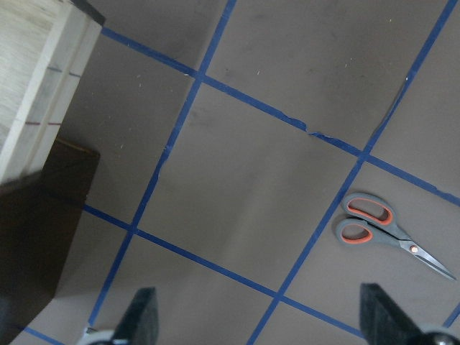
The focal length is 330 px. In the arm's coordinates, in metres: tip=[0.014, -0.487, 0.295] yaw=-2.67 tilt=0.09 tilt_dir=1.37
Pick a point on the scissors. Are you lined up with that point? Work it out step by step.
Scissors: pixel (376, 226)
Where the gripper would land: (254, 177)
Offset right in the image ≈ 0.166 m
Offset up in the image ≈ -0.072 m
Image right, in the arm's axes = (cos(yaw), sin(yaw)) = (cos(-2.67), sin(-2.67)) = (-0.891, -0.454)
Image up, in the arm's axes = (-sin(yaw), cos(yaw)) = (0.454, -0.891)
Move = offset right · image right + offset up · image up = 0.166 · (-0.891, -0.454) + (-0.072) · (0.454, -0.891) = (-0.181, -0.011) m
Target = tip + move = (0.014, -0.487) + (-0.181, -0.011) = (-0.167, -0.498) m
Length of the move = √((-0.181)² + (-0.011)²) = 0.181 m
Lined up (within 0.02 m)? 0.181 ≥ 0.02, so no
